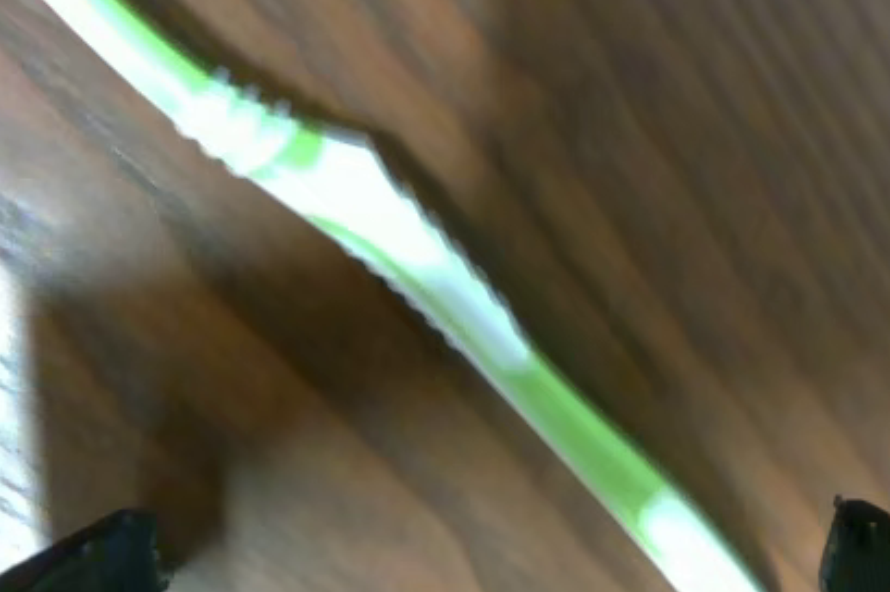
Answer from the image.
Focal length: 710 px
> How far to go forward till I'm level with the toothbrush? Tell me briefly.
Roughly 1.7 centimeters.
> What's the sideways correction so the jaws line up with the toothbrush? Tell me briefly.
2.0 centimeters left to line up with the toothbrush.
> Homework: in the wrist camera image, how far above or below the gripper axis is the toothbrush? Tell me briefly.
4.7 centimeters up in the wrist view.
